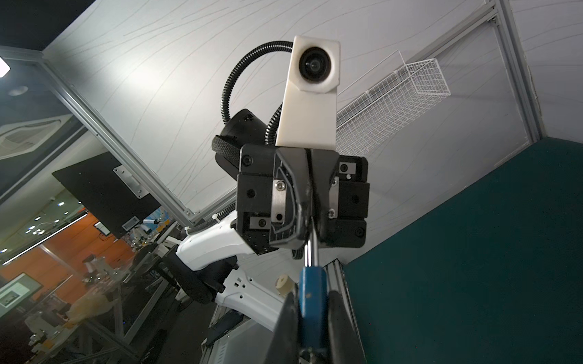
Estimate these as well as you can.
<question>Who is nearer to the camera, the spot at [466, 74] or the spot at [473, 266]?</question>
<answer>The spot at [473, 266]</answer>
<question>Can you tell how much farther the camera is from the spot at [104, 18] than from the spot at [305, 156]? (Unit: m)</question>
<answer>0.441 m</answer>
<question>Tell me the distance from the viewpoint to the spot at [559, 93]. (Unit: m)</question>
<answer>0.514 m</answer>
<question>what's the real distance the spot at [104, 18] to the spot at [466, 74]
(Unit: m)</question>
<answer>0.943 m</answer>
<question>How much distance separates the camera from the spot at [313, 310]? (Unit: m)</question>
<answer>0.082 m</answer>
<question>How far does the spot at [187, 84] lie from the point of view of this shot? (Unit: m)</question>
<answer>0.636 m</answer>
